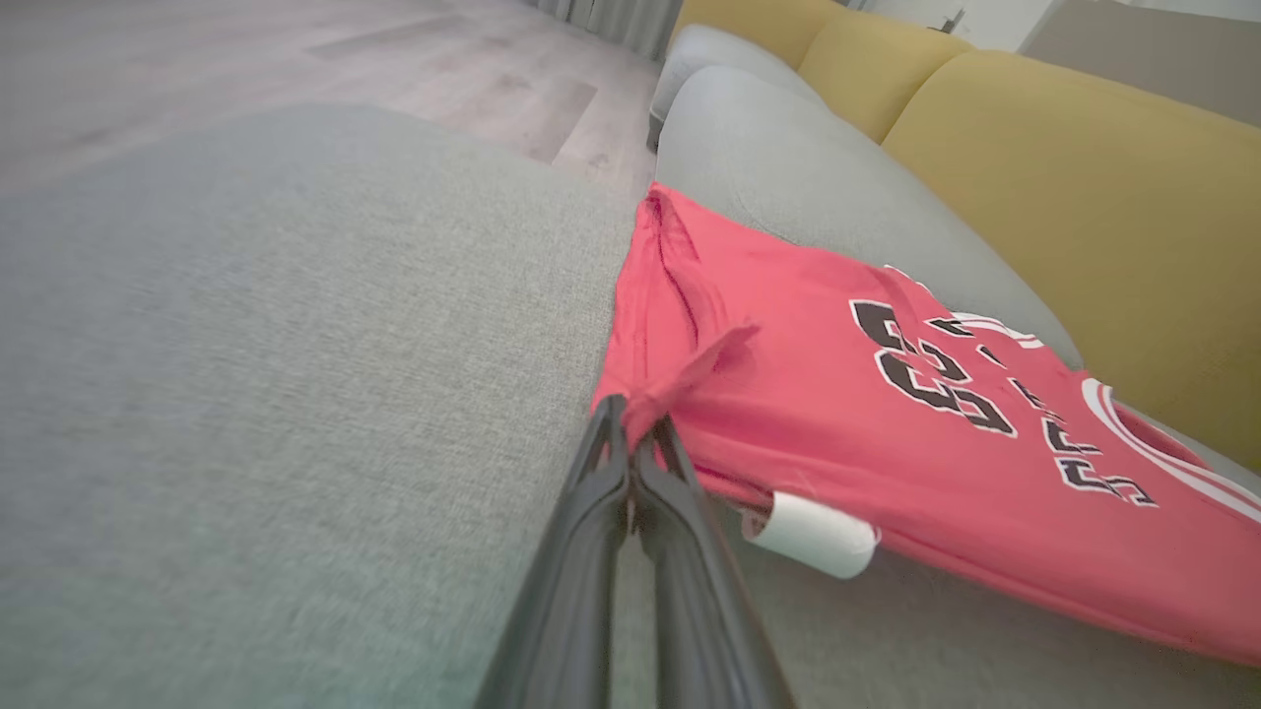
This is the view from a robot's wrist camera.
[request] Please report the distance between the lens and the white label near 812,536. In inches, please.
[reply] The depth is 4.4 inches.
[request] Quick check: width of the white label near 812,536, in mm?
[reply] 15 millimeters wide.
